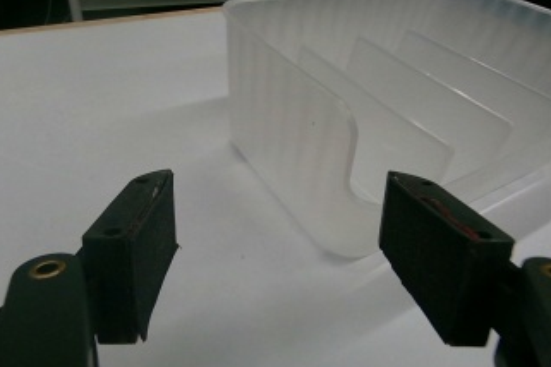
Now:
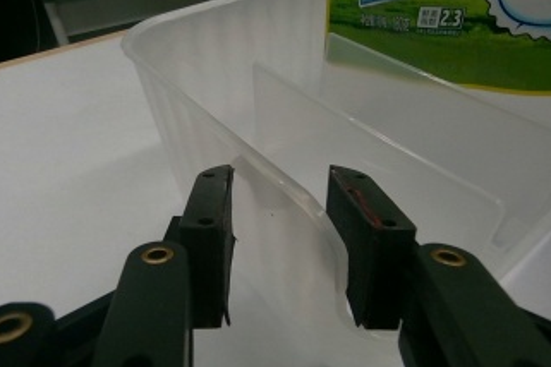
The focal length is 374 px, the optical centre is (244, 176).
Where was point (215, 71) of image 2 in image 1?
[310, 43]
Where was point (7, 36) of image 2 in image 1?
[21, 3]
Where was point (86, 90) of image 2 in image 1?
[170, 51]
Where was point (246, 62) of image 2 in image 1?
[330, 40]
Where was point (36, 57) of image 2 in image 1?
[118, 20]
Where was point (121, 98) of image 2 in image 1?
[201, 62]
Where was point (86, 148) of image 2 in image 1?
[183, 94]
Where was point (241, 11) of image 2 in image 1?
[337, 2]
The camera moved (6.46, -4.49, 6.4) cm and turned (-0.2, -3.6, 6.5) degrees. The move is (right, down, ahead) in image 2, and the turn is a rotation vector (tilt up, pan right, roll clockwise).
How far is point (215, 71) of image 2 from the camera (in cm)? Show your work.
In image 1: (310, 43)
Lens distortion: small
With the camera's turn undone = (310, 43) rotated by (0.2, 3.6, -6.5) degrees = (319, 32)
Disparity in x = 319 − 215 = 104 px
Pixels from centre = 319 − 244 = 75 px
Depth = (focal length × move right − pixels from centre × move ahead) ÷ disparity = (374 × 6.46 − 75 × 6.4) ÷ 104 = (2416.04 − 480) ÷ 104 = 1936.04 ÷ 104 = 18.6 cm
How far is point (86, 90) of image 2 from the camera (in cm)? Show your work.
In image 1: (170, 51)
Lens distortion: small
With the camera's turn undone = (170, 51) rotated by (0.2, 3.6, -6.5) degrees = (180, 59)
Disparity in x = 180 − 86 = 94 px
Pixels from centre = 180 − 244 = -64 px
Depth = (focal length × move right − pixels from centre × move ahead) ÷ disparity = (374 × 6.46 − (-64) × 6.4) ÷ 94 = (2416.04 − (-409.6)) ÷ 94 = 2825.64 ÷ 94 = 30.1 cm
